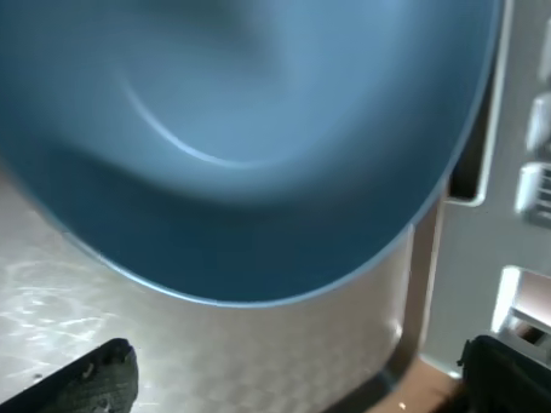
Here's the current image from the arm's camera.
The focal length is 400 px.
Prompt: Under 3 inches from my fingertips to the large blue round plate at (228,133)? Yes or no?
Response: no

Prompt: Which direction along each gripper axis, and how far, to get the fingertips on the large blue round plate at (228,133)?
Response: 1.1 inches left; 1.2 inches up; 3.6 inches forward

